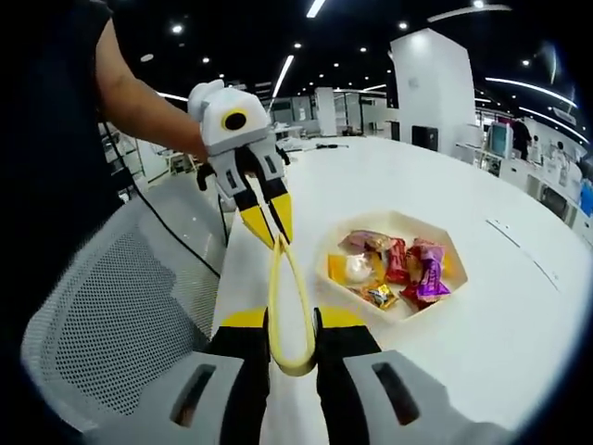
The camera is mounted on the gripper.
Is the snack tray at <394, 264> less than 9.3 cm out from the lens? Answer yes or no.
No
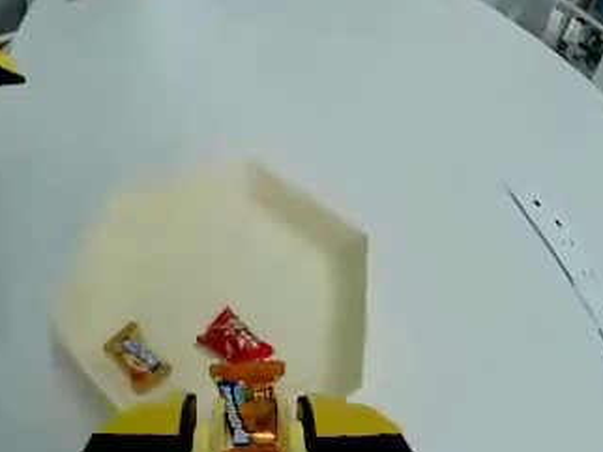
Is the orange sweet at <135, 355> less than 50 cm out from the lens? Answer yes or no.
Yes
